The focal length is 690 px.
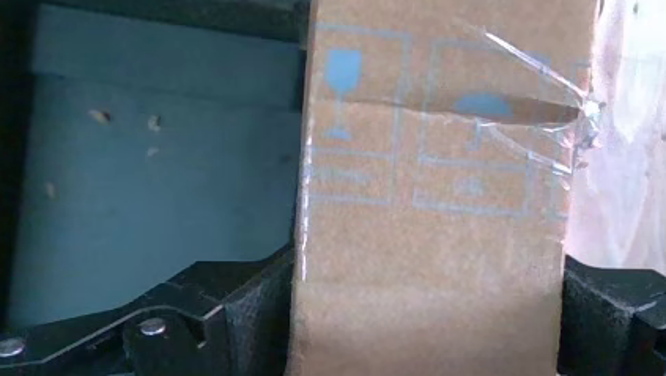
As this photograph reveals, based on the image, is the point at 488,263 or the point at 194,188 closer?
the point at 488,263

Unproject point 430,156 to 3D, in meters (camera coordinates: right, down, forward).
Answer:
(0.018, -0.006, 0.126)

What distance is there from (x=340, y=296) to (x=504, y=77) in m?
0.050

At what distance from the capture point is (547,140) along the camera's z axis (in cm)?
12.5

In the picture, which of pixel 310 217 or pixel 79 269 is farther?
pixel 79 269

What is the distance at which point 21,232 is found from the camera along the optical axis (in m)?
0.447

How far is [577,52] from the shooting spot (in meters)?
0.124

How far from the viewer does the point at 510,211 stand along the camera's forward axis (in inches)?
4.97

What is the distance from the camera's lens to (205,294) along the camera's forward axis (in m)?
0.120

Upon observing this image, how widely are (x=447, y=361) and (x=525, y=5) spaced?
2.65 inches

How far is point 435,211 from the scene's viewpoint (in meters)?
0.126

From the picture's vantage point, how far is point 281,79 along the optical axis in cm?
44.0

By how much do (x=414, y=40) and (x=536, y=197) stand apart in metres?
0.037

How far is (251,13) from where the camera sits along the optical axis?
1.244 ft

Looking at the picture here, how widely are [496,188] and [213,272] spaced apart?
0.055 metres

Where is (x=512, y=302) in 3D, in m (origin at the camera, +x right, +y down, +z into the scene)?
(0.034, 0.022, 0.127)

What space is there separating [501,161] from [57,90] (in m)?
0.379

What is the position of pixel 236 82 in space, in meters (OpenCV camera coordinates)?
(-0.059, -0.066, 0.439)

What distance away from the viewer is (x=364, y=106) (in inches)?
4.92

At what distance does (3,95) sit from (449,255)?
1.362ft

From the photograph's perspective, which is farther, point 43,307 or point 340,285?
point 43,307
